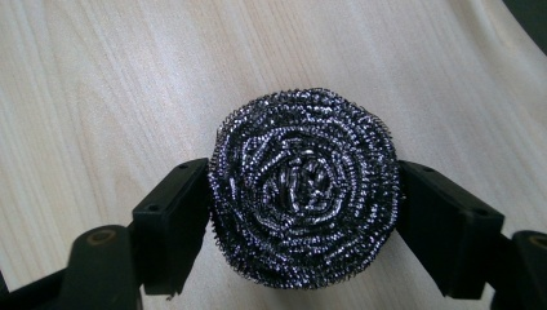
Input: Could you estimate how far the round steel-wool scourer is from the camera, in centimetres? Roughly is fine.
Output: 7
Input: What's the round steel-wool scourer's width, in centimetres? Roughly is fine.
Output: 5
